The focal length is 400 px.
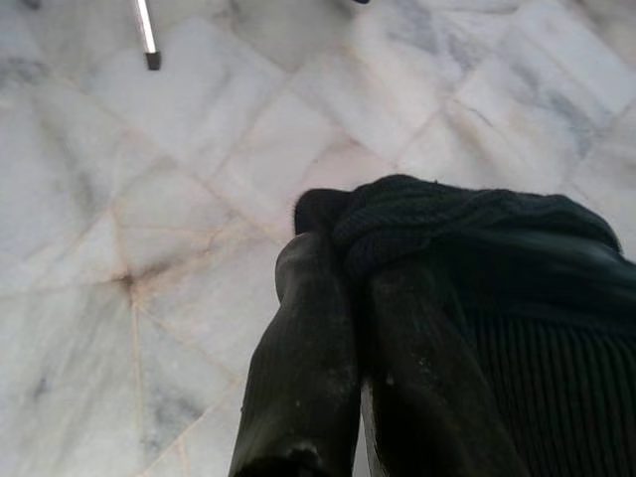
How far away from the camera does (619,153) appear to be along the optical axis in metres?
0.798

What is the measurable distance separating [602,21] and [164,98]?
966 millimetres

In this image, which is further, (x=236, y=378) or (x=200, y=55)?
(x=200, y=55)

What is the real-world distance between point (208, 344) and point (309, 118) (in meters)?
0.468

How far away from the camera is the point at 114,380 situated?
663mm

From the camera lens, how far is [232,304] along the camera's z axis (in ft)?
2.308

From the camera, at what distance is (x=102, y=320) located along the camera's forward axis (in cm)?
69.8

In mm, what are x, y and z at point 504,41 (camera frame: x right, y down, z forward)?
(409, -434, 863)

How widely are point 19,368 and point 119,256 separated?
242 mm

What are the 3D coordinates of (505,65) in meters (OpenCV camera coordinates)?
(0.404, -0.375, 0.847)

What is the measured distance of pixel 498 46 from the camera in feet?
2.817

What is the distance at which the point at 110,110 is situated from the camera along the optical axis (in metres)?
0.808

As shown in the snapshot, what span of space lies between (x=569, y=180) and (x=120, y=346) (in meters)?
0.891

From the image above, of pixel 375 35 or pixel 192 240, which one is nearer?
pixel 192 240

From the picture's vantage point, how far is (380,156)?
2.570 feet

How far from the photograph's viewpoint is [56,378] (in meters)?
0.676

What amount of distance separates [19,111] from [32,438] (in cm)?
62.3

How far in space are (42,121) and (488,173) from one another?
2.944 ft

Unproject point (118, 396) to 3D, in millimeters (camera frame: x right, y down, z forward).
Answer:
(-321, 252, 651)

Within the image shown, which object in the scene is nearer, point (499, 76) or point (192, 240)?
point (192, 240)

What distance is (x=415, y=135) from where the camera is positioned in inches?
31.43
